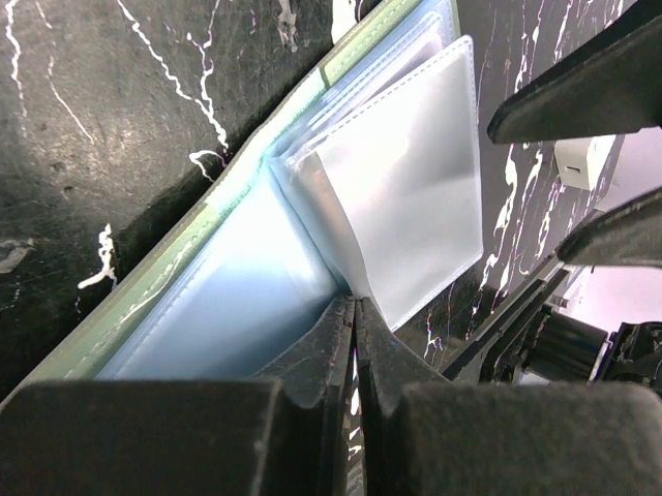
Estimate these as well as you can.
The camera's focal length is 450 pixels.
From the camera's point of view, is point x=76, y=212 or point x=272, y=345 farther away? Seen from the camera, of point x=272, y=345 and point x=76, y=212 the further one is point x=272, y=345.
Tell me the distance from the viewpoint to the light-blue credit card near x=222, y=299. The light-blue credit card near x=222, y=299 lies at roughly 102 mm from the camera.
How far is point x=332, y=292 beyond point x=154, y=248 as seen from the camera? From the camera, point x=332, y=292 is more distant than point x=154, y=248 by 39 mm.
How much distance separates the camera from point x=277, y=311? The range from the camera to point x=277, y=311 is 116 mm.
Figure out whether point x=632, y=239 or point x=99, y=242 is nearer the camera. Out of point x=99, y=242 and point x=632, y=239, closest to the camera is point x=99, y=242.
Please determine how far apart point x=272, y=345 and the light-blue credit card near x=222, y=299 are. Measured point to point, point x=272, y=345 and the light-blue credit card near x=222, y=299 are 23 mm apart.
